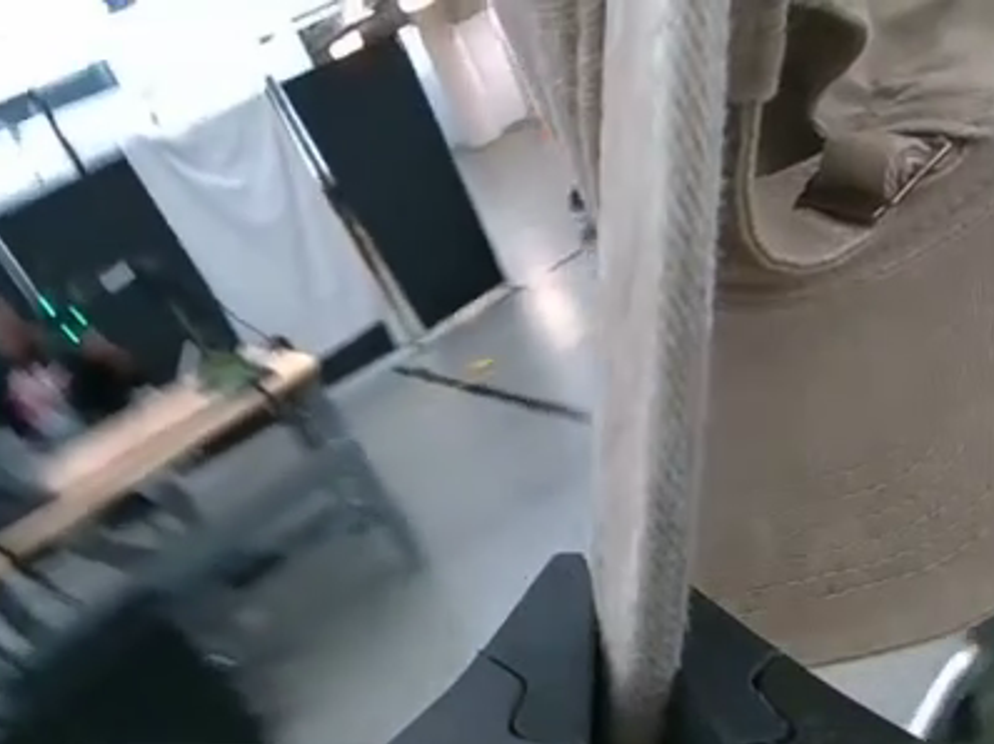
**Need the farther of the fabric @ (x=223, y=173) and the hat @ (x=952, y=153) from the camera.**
The farther one is the fabric.

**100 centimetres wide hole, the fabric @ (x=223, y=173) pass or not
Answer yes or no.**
yes

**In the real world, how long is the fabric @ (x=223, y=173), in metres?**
around 1.405 metres

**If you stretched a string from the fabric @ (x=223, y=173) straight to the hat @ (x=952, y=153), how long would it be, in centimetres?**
I'd say 485.3 centimetres.

